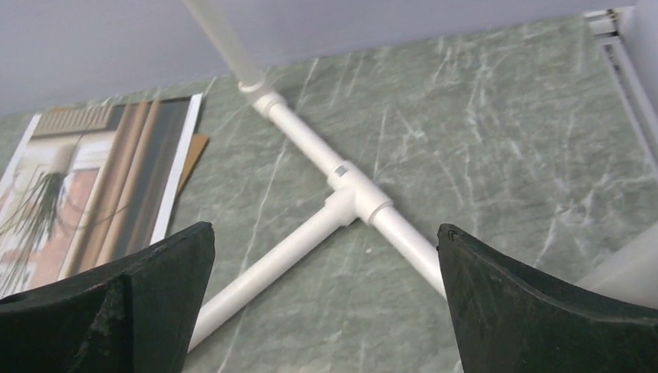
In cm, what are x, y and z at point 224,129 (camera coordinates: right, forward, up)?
(-13.5, 49.3, 7.3)

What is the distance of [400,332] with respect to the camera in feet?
1.088

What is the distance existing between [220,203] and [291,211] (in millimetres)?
90

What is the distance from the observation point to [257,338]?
0.361 m

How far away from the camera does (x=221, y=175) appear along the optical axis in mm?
460

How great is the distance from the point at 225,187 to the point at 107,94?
0.289m

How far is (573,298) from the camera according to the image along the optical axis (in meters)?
0.076

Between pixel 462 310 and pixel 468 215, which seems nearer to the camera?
pixel 462 310

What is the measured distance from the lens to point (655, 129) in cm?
37.2

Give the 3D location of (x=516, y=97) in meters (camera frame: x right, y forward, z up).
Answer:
(0.203, 0.407, 0.096)

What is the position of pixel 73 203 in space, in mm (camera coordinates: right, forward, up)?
(-330, 495, -22)

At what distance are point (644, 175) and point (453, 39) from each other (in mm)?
253

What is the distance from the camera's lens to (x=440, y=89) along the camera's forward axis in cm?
43.6

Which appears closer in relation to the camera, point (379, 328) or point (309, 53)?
point (379, 328)

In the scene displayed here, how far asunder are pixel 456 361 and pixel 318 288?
136 mm

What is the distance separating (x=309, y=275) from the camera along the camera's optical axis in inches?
14.81

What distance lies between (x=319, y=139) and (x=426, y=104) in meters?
0.129

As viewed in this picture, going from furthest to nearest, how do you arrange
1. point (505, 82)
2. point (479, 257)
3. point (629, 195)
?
1. point (505, 82)
2. point (629, 195)
3. point (479, 257)

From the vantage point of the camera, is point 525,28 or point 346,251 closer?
point 346,251

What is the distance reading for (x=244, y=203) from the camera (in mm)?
434

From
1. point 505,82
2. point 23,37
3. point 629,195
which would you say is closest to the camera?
point 629,195

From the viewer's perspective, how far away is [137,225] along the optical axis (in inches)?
17.80

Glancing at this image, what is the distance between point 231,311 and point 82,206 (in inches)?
10.60
